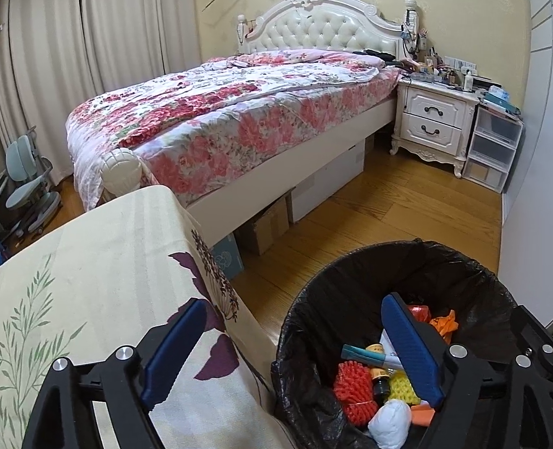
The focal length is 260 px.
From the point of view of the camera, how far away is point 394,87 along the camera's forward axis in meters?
1.344

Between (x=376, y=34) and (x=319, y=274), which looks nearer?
(x=319, y=274)

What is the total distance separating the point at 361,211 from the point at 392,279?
979 mm

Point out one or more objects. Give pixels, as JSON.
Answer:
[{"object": "red net", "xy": [353, 394]}]

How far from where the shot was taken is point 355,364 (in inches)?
9.86

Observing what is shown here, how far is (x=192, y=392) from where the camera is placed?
0.126 meters

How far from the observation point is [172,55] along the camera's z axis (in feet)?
7.831

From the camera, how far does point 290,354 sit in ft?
0.679

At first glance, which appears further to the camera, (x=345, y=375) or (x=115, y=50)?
(x=115, y=50)

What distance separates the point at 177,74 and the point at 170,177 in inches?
71.20

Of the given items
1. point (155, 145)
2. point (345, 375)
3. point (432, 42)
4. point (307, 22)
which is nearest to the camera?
point (345, 375)

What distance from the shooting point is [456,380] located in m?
0.049

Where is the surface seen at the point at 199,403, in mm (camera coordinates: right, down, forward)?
(-47, 105, 121)

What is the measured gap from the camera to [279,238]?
1143 mm

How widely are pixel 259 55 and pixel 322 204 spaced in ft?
3.962

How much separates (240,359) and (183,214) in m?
0.199

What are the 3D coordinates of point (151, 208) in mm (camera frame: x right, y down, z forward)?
(-147, -19, 278)

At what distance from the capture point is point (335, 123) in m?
1.033
